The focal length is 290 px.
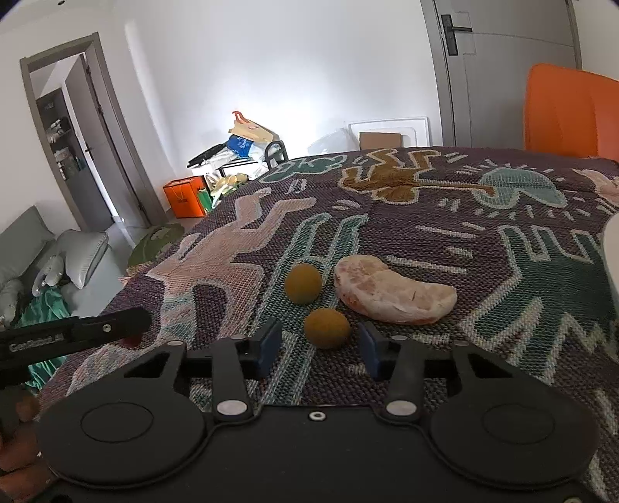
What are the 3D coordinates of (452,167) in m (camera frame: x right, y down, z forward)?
(0.176, -0.115, 0.336)

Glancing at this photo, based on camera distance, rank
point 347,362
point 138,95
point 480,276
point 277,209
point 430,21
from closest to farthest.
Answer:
point 347,362 < point 480,276 < point 277,209 < point 430,21 < point 138,95

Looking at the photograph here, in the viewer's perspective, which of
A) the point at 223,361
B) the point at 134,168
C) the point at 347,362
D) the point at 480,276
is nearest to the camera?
the point at 223,361

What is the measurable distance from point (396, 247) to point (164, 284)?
0.740ft

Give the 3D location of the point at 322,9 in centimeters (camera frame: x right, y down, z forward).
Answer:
(2.9, -136.5, 116.3)

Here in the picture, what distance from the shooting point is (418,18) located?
1033 mm

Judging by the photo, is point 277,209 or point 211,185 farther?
point 211,185

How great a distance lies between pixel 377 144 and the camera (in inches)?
60.49

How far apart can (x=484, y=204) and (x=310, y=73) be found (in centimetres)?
159.1

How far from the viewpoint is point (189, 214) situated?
2349 mm

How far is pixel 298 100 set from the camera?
1588 millimetres

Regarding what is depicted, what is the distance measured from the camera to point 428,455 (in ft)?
0.14

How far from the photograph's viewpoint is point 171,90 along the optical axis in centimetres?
181.3

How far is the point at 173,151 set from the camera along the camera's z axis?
2.21m

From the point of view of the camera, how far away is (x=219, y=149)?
1.84 metres

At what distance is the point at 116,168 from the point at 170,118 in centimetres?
78.5

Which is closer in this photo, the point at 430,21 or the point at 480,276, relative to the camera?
the point at 480,276

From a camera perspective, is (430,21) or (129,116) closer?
(430,21)

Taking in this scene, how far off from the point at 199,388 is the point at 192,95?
226.7cm

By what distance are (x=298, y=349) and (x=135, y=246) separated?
2.72m

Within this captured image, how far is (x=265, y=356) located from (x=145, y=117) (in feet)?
9.05

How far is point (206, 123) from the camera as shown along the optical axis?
192.1cm

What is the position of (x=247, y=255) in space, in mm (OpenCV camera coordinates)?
(-67, -1, 273)
